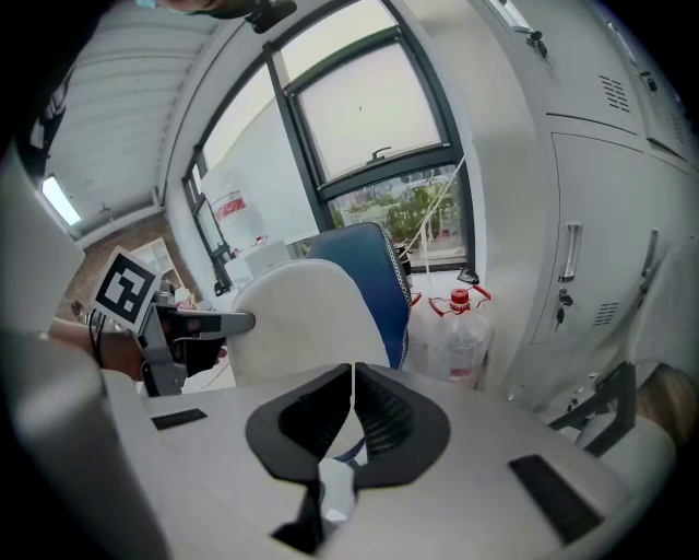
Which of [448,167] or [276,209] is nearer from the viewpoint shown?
[448,167]

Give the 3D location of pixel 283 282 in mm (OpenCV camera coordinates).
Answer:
(-105, 6, 243)

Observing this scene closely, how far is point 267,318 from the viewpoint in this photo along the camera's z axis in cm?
22.4

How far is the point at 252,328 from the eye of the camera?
212 millimetres

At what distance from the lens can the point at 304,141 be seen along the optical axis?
0.959 meters

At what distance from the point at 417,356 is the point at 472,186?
2.836ft

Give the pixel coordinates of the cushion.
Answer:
(311, 317)

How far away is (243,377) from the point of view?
0.191 metres

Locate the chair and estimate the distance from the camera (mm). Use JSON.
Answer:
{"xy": [381, 272], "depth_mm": 451}

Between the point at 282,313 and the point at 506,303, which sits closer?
the point at 282,313

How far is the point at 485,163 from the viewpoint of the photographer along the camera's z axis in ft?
1.312

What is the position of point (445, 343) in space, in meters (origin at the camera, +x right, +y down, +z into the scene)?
(0.349, 0.244, 0.553)

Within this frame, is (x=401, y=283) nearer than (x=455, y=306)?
Yes

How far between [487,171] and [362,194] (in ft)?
2.657

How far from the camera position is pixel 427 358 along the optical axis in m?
0.650

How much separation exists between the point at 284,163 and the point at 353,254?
119.1 centimetres

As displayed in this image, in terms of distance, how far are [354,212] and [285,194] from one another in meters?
0.639

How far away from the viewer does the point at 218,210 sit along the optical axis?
0.722 meters

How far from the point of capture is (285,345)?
0.738 ft
